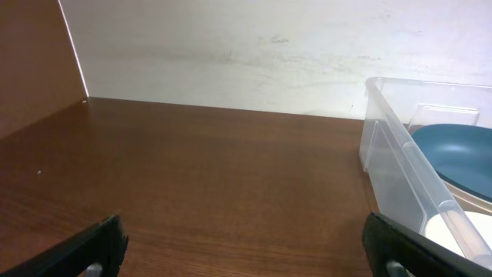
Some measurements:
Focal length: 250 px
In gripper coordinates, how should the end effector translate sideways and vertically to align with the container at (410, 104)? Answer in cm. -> 28.1 cm to the right, then 6.1 cm down
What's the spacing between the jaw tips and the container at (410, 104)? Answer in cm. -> 44.4 cm
